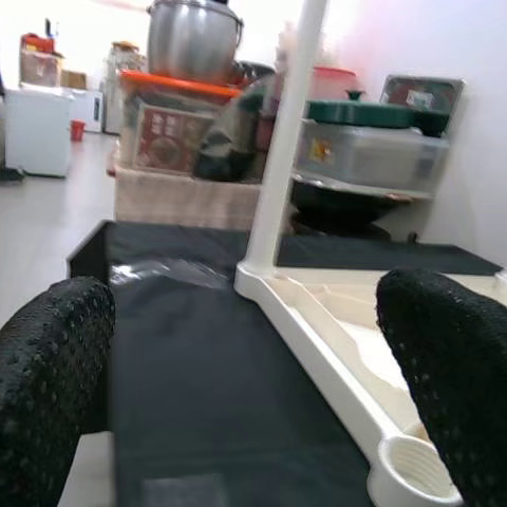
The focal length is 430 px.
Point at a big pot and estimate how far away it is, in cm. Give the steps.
Location: (192, 43)
Edges: (148, 37), (239, 43)
Size in pixels = √((239 − 148)² + (43 − 37)²) = 91 px
Physical size ≈ 24.3 cm
Depth = focal length × physical size ÷ size in pixels = 430 × 24.3 ÷ 91 = 114.8 cm
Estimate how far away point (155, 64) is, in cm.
112.7
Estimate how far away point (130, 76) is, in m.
1.06
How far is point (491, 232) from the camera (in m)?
0.84
